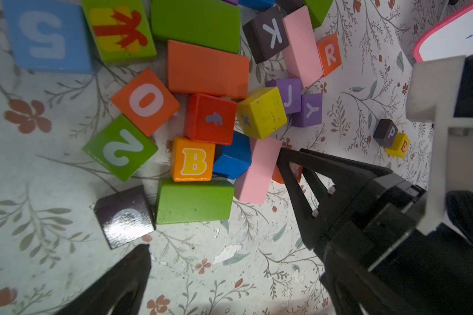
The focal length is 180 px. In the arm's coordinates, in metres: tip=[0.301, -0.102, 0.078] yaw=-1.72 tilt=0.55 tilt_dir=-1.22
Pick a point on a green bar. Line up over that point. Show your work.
Green bar: at (193, 205)
Where the gripper would land: (206, 202)
Gap right in the picture ≈ -0.010 m
Gap up in the picture ≈ 0.000 m
Picture right, in the arm's axes = (cos(yaw), sin(yaw)) = (cos(-1.72), sin(-1.72)) = (-0.149, -0.989)
Picture up, in the arm's axes = (-sin(yaw), cos(yaw)) = (0.989, -0.149)
Move = gap right * picture right + gap up * picture up = -0.010 * (-0.149, -0.989) + 0.000 * (0.989, -0.149) = (0.001, 0.010) m
Goal = tip + move = (0.301, -0.102) + (0.001, 0.010) = (0.302, -0.092) m
Length of the move = sqrt(0.001^2 + 0.010^2) = 0.010 m
Lined up already (within 0.02 m)? 0.010 < 0.02, so yes
